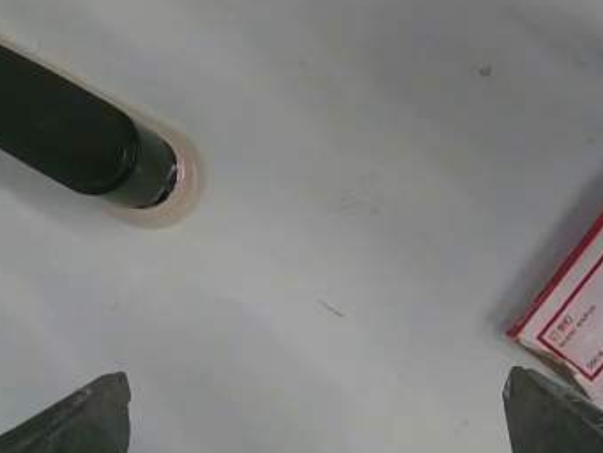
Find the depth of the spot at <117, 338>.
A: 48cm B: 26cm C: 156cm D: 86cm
B
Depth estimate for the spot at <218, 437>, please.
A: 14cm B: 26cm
B
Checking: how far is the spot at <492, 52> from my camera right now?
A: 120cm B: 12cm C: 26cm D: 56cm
C
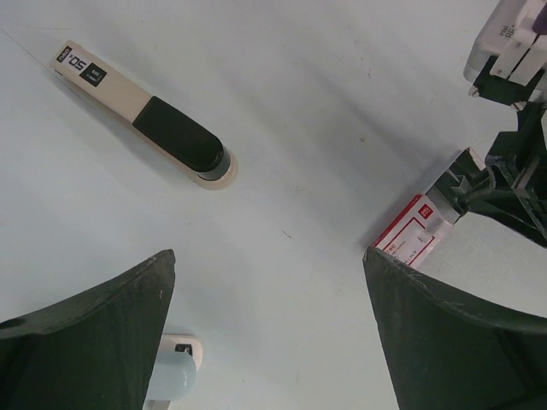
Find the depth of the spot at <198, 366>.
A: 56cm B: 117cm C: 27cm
C
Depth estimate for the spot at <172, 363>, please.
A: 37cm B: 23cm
B
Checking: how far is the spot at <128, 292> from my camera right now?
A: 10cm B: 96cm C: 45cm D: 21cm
A
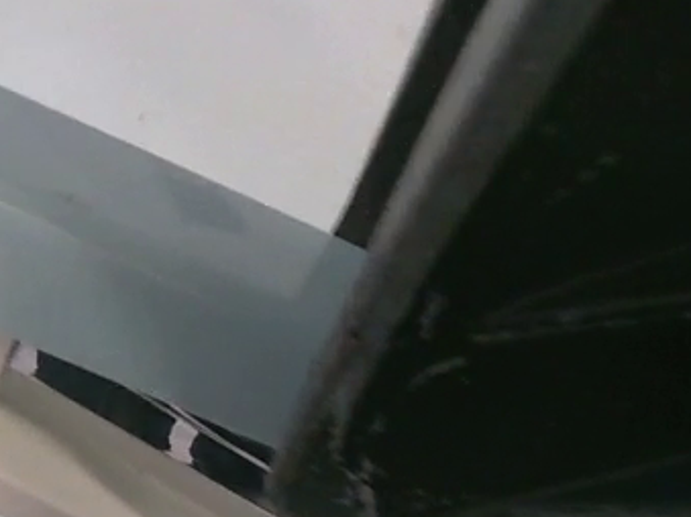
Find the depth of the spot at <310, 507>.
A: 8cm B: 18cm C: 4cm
A
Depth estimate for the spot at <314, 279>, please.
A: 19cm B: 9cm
B
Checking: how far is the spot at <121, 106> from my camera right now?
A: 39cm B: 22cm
B
